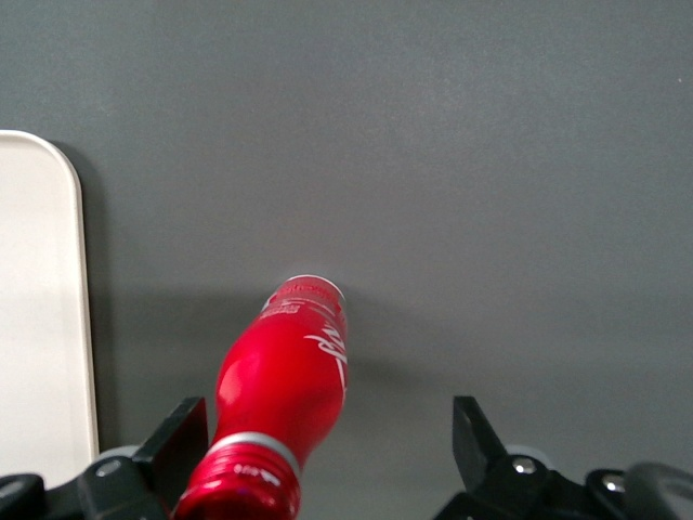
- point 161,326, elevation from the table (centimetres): 0.0
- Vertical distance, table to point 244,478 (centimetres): 17.7
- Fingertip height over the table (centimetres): 12.0
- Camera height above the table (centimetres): 26.6
